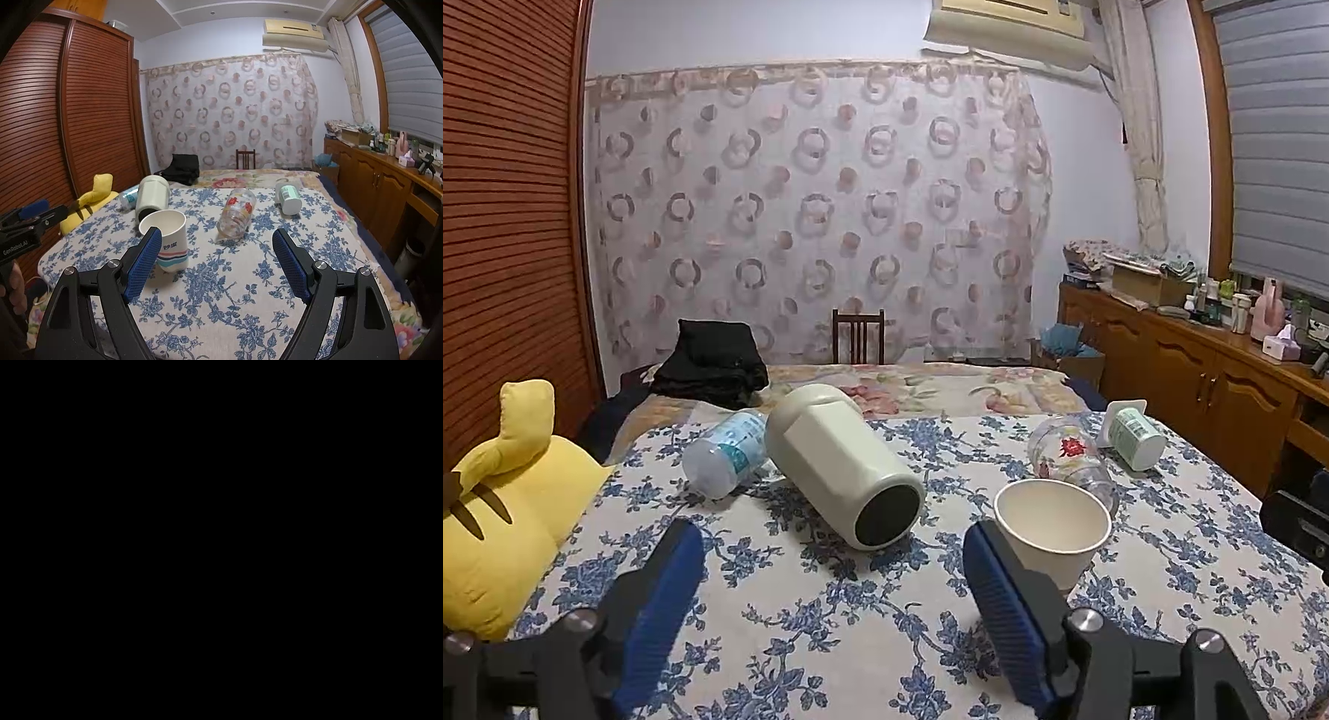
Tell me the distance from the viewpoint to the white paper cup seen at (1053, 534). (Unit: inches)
~9.8 inches
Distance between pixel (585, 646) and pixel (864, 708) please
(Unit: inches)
~7.6 inches
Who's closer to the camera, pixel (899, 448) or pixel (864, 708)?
Pixel (864, 708)
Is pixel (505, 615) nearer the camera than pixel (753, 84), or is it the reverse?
Pixel (505, 615)
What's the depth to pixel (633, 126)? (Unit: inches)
~70.1 inches
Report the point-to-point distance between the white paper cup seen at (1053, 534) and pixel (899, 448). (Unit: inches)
~9.6 inches
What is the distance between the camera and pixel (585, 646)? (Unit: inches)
~2.1 inches
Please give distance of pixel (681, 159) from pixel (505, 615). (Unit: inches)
~81.2 inches
